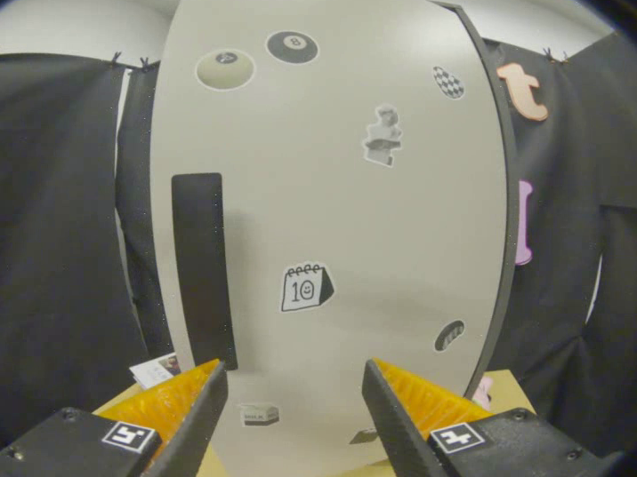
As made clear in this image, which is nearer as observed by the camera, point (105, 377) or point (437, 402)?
point (437, 402)

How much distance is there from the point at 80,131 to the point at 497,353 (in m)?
1.752

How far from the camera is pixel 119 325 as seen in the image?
868mm

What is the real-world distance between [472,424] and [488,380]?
78.5 cm

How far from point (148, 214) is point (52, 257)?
1.346 ft

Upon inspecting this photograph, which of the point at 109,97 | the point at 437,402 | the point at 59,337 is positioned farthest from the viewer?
the point at 109,97

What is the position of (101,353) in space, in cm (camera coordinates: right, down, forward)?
(-82.2, 50.0, 77.3)

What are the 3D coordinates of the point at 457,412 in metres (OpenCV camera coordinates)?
(0.060, 0.079, 0.085)

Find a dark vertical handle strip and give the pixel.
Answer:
(201,267)

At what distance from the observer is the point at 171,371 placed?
594mm

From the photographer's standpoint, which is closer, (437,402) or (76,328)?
(437,402)

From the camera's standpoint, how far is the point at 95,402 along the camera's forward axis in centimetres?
68.4

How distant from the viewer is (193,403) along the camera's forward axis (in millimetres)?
94

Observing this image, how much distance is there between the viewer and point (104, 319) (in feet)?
2.660

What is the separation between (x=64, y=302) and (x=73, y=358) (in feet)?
0.840

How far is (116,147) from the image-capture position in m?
0.881

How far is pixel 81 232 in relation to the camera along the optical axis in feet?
2.464

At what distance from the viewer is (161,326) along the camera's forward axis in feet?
3.143
